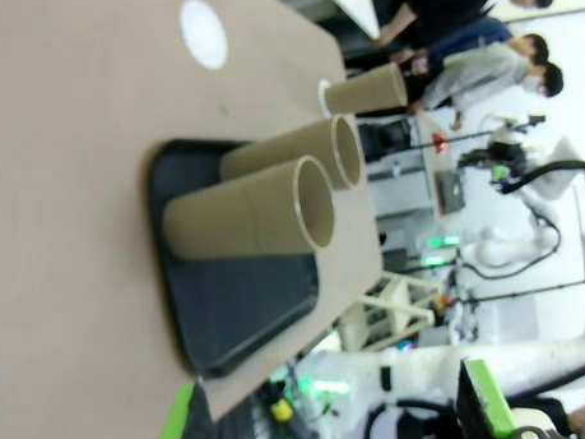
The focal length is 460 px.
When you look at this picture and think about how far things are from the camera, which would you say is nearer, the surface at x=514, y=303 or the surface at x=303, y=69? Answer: The surface at x=303, y=69
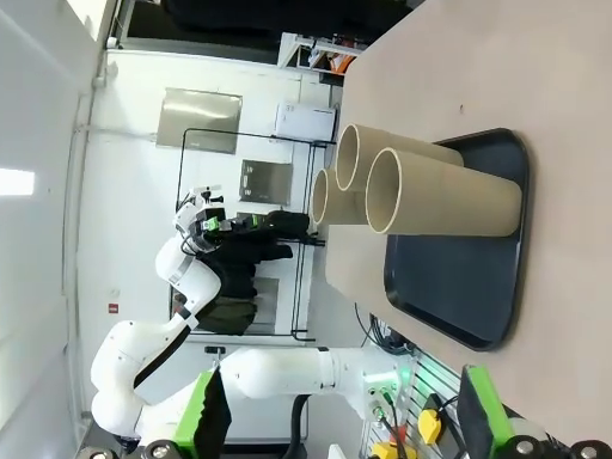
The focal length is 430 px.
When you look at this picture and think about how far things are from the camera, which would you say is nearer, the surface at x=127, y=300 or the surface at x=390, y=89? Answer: The surface at x=390, y=89
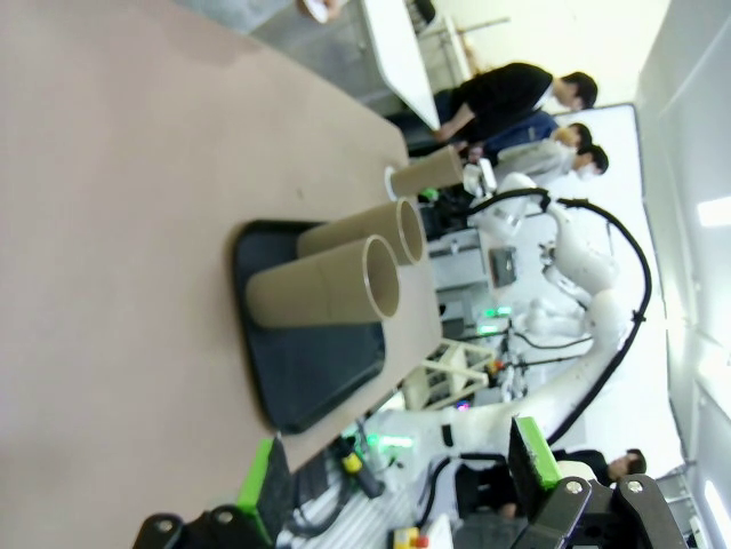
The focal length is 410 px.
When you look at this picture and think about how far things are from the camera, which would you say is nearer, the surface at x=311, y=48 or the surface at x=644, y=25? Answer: The surface at x=311, y=48
